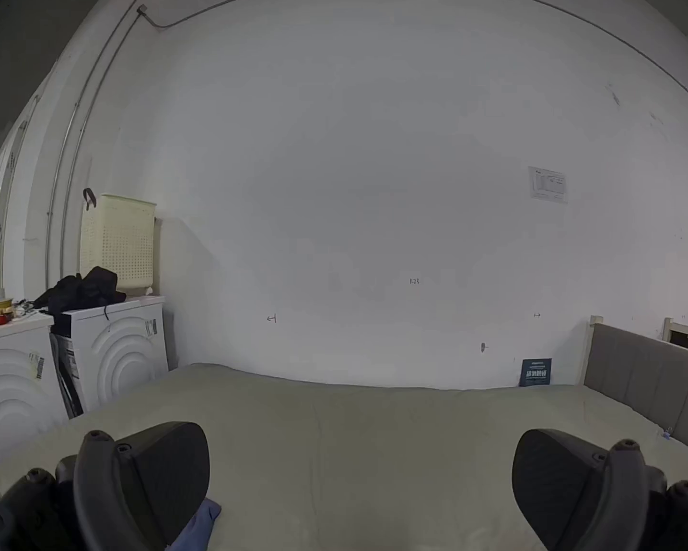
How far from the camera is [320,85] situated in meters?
1.170

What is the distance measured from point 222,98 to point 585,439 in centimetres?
221.6

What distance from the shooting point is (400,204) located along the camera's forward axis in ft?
3.725

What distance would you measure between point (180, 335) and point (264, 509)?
1185 millimetres

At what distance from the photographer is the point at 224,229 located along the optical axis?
4.136 feet

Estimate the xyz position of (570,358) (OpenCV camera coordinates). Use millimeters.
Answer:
(1135, 394, 999)

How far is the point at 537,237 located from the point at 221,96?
5.951 ft

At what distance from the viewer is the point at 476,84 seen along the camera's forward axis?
41.97 inches

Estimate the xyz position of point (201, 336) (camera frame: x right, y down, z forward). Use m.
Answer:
(-0.757, 0.302, 1.288)

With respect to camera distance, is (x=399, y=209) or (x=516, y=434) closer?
(x=516, y=434)

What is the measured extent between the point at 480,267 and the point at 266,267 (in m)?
0.956

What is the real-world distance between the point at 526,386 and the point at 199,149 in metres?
2.095

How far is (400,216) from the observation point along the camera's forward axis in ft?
3.726

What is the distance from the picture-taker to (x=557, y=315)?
1.022m

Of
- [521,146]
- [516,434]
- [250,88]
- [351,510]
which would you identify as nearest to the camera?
[351,510]

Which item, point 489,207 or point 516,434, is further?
point 489,207

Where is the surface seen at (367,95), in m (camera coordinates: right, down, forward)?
(0.097, -0.878, 1.142)

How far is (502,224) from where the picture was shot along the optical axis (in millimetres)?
1072

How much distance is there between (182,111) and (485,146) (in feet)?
5.584

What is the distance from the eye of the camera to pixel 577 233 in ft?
3.299

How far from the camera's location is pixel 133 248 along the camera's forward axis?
1113 millimetres

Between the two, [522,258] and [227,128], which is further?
[227,128]

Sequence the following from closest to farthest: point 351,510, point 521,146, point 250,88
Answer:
point 351,510 < point 521,146 < point 250,88
